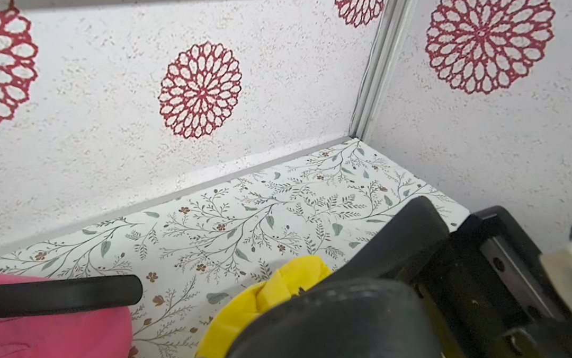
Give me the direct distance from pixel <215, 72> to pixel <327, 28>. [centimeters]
approx. 25.9 cm
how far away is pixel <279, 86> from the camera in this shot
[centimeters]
approx. 71.6 cm
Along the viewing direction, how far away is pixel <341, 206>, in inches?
approx. 27.3 in
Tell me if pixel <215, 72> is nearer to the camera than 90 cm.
yes
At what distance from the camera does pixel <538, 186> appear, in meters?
approx. 0.740 m
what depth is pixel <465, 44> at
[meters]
approx. 0.760 m
